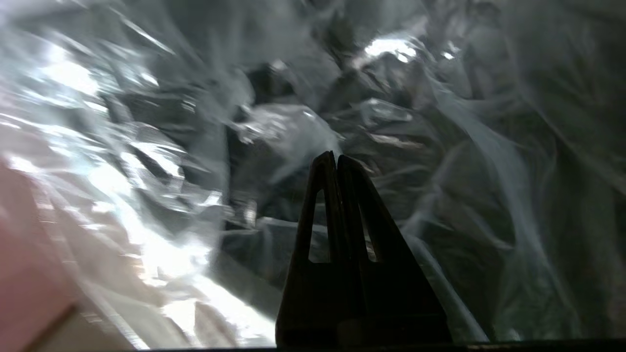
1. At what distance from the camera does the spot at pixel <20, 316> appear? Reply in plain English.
Depth: 57.0 centimeters.
